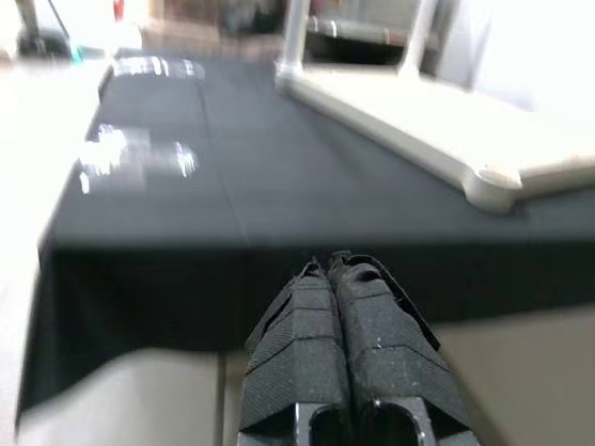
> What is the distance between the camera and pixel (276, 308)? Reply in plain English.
Roughly 0.084 metres from the viewpoint.
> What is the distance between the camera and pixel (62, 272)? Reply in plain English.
Roughly 0.312 metres from the viewpoint.
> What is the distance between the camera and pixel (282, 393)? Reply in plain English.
Roughly 0.061 metres from the viewpoint.
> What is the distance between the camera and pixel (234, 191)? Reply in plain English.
Roughly 0.393 metres from the viewpoint.
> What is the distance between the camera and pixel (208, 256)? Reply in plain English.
Roughly 0.342 metres from the viewpoint.
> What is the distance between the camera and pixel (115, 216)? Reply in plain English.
Roughly 0.335 metres from the viewpoint.
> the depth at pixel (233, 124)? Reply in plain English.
0.560 metres or so.
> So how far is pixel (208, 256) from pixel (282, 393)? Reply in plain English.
Approximately 0.289 metres.
